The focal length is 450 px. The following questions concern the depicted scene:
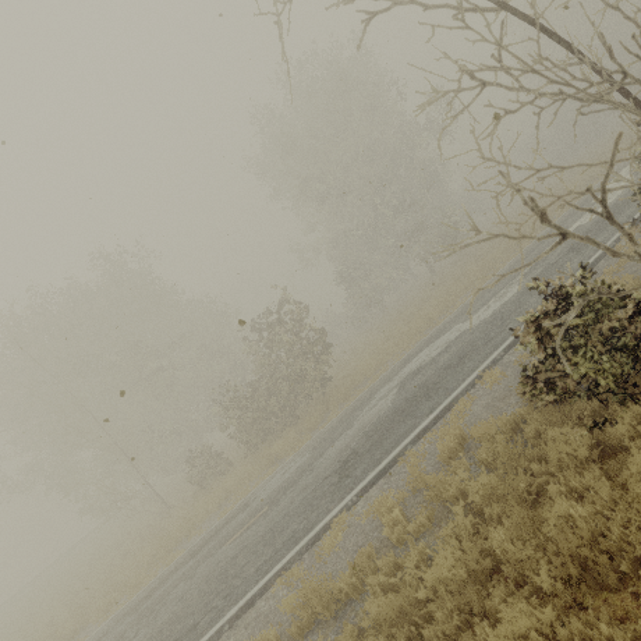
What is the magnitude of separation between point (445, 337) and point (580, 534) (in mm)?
11285

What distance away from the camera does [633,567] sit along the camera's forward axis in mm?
4070

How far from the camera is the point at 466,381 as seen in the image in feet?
35.1

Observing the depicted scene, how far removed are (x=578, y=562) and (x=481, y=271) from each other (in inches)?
772

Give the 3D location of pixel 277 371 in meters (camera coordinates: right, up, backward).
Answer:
(-2.19, -2.76, -24.42)

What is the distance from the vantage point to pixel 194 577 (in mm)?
11931

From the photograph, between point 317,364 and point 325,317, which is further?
point 325,317

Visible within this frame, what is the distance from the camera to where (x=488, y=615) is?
4772mm

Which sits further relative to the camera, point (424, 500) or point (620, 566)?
point (424, 500)

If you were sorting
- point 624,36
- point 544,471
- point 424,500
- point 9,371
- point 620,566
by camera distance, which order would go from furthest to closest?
point 624,36 → point 9,371 → point 424,500 → point 544,471 → point 620,566

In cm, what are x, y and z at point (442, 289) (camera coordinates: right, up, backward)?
(691, 175, -2446)

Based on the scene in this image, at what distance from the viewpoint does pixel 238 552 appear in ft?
36.8

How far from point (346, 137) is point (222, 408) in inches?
758

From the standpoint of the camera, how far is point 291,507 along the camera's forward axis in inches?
447

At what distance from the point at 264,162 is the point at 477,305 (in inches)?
891

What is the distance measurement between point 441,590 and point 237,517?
33.4 feet

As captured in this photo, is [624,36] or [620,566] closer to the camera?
[620,566]

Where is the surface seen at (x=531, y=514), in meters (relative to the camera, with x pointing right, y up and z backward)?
(2.70, -2.48, -5.44)

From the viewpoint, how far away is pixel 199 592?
10.7 m

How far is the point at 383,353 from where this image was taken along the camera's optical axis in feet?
69.3

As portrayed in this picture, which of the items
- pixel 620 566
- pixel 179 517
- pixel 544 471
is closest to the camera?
pixel 620 566
